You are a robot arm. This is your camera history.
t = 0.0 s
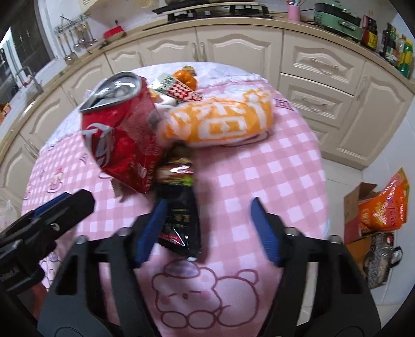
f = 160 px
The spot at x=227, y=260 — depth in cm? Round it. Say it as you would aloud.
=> ten centimetres
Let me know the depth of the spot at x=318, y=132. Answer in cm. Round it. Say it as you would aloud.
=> seventy-eight centimetres
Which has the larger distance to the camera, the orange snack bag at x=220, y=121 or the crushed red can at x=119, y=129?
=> the orange snack bag
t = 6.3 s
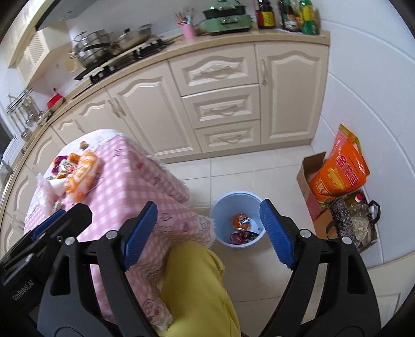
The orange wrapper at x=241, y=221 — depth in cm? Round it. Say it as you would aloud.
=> eighty-one centimetres
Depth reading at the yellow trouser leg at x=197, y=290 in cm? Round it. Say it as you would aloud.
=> twenty-six centimetres
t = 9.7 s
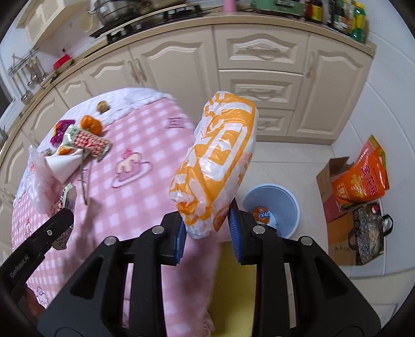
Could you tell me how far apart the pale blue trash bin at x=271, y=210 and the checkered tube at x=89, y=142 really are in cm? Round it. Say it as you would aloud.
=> eighty-one centimetres
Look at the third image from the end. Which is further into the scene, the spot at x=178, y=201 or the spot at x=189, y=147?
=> the spot at x=189, y=147
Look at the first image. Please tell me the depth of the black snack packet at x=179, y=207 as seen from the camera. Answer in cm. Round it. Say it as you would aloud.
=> eleven centimetres
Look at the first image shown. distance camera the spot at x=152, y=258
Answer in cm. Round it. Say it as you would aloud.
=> eleven centimetres
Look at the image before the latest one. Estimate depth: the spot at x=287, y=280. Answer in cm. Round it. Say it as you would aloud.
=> fifty-seven centimetres
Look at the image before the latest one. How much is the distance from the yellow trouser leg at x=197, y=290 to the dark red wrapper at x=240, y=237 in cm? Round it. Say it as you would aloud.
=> fifty-five centimetres
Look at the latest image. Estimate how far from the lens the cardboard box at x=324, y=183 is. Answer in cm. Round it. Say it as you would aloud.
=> seventy-one centimetres
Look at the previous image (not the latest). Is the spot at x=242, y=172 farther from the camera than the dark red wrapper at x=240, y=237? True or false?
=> true
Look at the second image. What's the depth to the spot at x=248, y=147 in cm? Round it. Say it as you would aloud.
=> one hundred nine centimetres
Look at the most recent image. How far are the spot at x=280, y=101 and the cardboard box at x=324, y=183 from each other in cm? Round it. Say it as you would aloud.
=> fifty-one centimetres
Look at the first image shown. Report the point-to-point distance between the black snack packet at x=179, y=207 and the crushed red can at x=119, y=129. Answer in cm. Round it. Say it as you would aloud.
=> seven centimetres
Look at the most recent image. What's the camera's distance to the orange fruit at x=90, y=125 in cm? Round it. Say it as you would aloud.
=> nineteen centimetres
